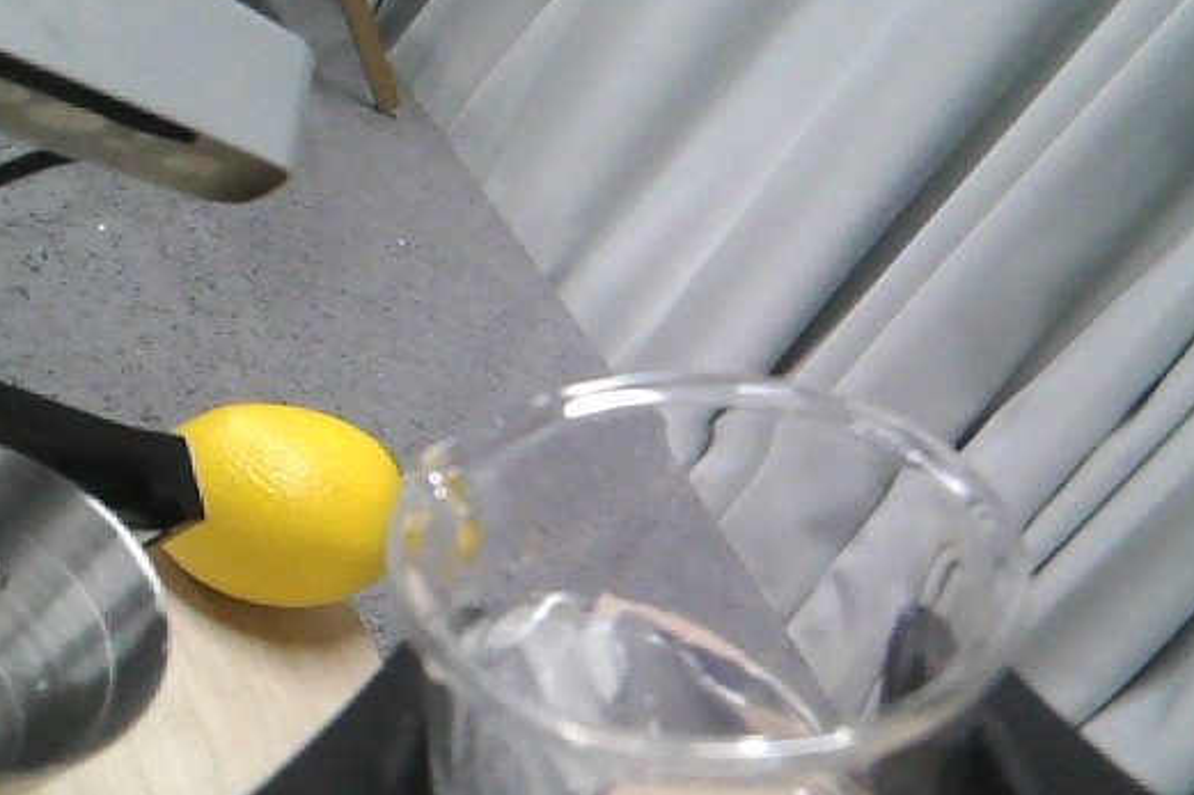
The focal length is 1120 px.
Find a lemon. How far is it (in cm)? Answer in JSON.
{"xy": [301, 489], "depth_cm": 35.9}
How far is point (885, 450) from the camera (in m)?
0.11
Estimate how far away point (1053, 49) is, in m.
0.66
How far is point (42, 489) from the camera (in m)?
0.14
